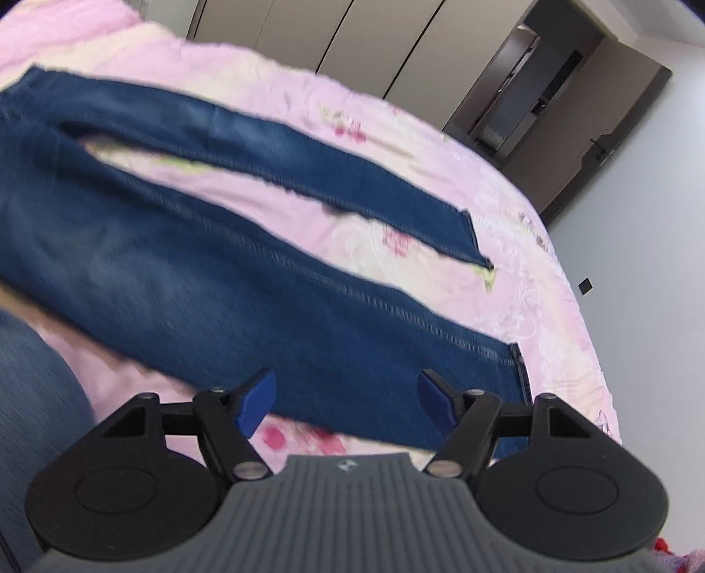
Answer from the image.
Can the camera see the jeans right now?
=> yes
What distance is the spot at 530,109 from the camera at, in meters?
=> The spot at 530,109 sits about 3.408 meters away.
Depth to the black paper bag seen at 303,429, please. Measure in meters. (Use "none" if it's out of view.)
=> none
